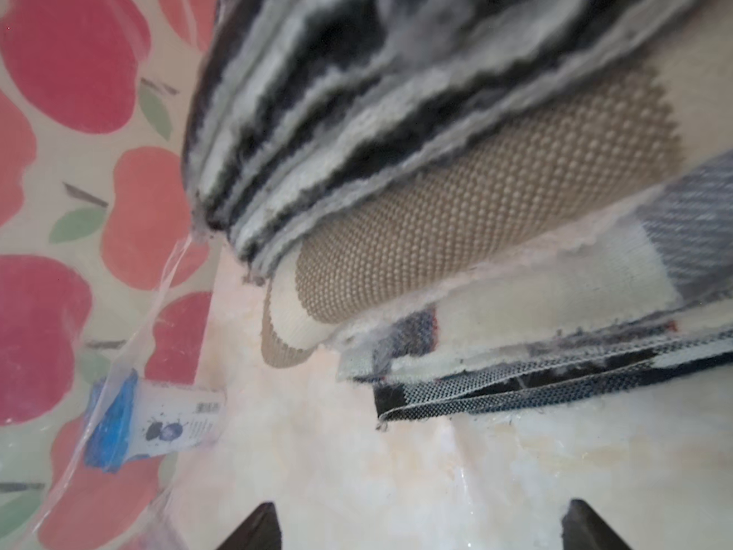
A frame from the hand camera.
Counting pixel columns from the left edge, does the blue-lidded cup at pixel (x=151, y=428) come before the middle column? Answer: yes
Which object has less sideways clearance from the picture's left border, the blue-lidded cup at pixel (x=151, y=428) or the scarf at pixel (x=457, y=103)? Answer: the blue-lidded cup
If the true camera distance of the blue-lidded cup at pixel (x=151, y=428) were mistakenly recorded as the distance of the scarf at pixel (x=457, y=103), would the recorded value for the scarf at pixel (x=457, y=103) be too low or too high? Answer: too high
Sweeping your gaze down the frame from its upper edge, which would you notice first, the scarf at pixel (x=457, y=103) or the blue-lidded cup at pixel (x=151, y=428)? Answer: the scarf
